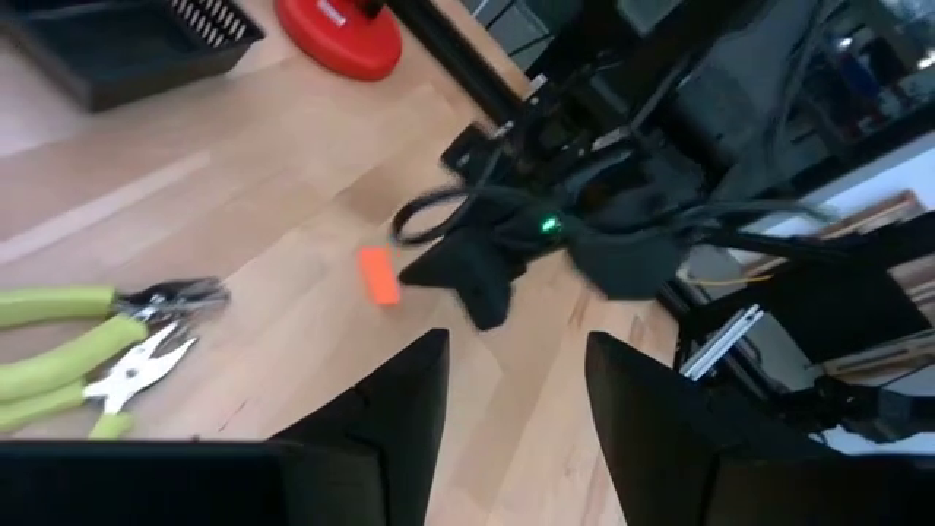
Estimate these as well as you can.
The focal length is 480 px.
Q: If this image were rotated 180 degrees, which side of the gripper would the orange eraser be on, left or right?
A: Right
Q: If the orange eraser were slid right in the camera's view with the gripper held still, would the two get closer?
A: Yes
